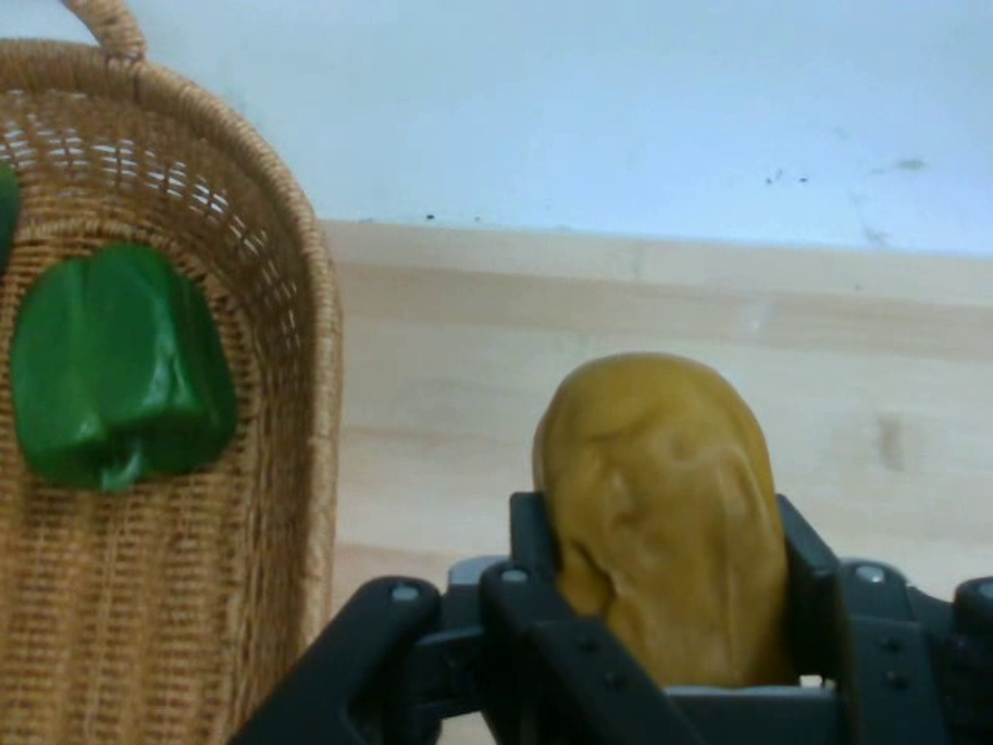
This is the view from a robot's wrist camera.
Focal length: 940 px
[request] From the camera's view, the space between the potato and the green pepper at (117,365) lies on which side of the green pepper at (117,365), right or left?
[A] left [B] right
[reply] B
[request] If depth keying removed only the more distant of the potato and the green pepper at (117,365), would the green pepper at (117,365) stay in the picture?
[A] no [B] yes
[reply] A
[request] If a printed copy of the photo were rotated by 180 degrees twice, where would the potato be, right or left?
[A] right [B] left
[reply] A
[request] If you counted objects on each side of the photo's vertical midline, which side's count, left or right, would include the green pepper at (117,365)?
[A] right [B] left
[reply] B
